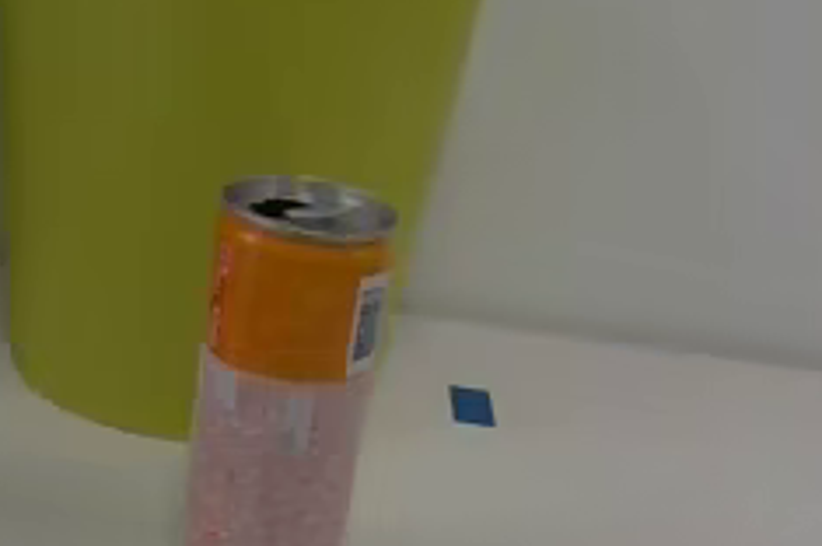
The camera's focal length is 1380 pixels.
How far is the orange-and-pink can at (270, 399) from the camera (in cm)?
41.3
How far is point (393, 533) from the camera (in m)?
0.51
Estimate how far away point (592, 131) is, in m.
0.67
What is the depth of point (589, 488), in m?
0.57
